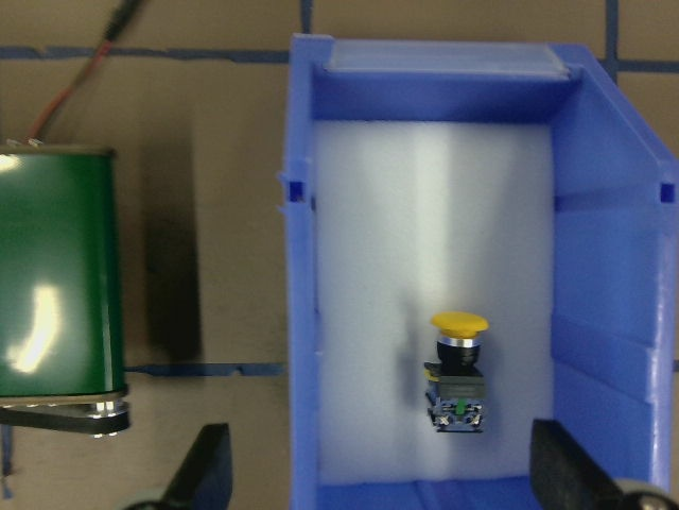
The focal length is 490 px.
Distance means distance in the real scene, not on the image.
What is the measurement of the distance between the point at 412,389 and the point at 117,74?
1.050 ft

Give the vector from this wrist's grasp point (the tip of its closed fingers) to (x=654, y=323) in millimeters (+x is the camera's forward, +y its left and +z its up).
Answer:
(102, -154, 21)

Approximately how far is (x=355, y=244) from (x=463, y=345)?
10.1 centimetres

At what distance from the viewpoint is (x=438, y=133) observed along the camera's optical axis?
1.160 feet

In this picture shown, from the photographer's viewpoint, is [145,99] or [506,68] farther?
[145,99]

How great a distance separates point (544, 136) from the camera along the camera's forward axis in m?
0.356

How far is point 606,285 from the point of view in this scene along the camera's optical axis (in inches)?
11.80

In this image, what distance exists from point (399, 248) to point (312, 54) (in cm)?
14.2

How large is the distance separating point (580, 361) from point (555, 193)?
118 mm

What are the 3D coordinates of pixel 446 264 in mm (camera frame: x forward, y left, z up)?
(358, -76, -6)

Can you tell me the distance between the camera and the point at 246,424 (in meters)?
0.385

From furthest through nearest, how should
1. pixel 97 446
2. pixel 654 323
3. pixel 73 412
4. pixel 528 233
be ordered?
pixel 97 446
pixel 528 233
pixel 73 412
pixel 654 323

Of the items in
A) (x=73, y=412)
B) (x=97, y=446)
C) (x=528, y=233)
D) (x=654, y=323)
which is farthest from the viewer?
(x=97, y=446)

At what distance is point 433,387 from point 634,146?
0.193 meters

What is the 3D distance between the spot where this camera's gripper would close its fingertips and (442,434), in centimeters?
22.7

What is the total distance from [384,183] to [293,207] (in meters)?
0.127

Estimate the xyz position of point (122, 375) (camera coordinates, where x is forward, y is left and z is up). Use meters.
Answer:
(0.318, 0.141, -0.078)

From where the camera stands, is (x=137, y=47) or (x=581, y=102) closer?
(x=581, y=102)

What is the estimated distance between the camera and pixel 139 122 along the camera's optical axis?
1.216ft

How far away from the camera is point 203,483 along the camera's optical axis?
11.8cm

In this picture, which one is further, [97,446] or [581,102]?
[97,446]

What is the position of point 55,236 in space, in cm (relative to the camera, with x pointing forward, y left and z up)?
(30.7, 17.8, 1.2)

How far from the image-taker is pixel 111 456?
383 mm

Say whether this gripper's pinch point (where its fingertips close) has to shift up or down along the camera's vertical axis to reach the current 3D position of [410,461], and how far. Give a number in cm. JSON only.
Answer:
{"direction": "down", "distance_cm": 9.5}

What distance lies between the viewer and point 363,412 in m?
0.360

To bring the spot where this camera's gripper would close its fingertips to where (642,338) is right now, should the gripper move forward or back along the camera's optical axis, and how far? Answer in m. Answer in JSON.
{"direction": "forward", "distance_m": 0.110}

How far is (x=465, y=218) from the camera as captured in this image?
0.357 m
